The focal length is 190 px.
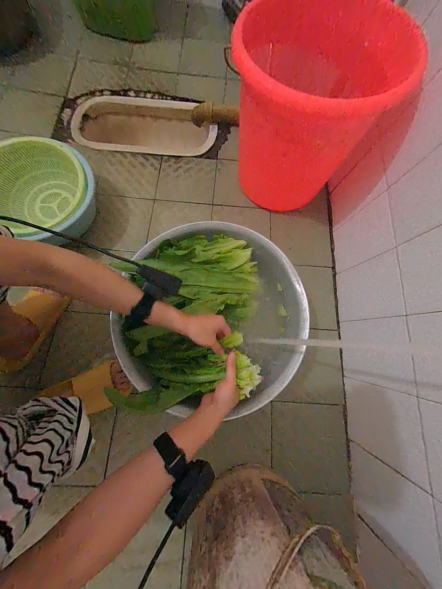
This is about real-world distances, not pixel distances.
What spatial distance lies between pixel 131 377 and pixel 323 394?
19.22 inches

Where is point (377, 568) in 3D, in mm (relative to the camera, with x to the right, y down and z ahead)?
(288, 505, 345)

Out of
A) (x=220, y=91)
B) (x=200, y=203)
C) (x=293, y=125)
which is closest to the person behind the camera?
(x=293, y=125)

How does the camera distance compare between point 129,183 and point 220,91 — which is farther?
point 220,91

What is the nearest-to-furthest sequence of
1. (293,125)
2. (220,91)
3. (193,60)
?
(293,125) < (193,60) < (220,91)

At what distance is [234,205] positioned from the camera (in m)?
0.654

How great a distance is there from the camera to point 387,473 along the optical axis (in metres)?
0.417

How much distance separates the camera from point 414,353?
0.367 meters

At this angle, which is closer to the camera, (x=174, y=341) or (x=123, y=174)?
(x=174, y=341)

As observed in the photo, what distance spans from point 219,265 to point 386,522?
636mm

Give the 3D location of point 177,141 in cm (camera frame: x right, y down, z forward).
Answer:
(-19.6, -69.8, 85.4)

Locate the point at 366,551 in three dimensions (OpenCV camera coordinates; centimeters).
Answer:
(28.3, 50.1, 36.5)

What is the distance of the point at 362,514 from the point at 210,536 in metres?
0.339

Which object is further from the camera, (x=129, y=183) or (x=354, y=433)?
(x=129, y=183)

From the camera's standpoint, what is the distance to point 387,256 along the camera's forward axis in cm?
44.2

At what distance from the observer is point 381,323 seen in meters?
0.438

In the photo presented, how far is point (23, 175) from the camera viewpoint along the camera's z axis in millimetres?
559

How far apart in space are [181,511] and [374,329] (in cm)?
51.2

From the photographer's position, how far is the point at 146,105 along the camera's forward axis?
790 millimetres

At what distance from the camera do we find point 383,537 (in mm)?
368

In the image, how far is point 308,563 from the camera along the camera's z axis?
0.811ft

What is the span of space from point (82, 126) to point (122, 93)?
217 millimetres

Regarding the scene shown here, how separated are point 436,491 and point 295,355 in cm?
28.6
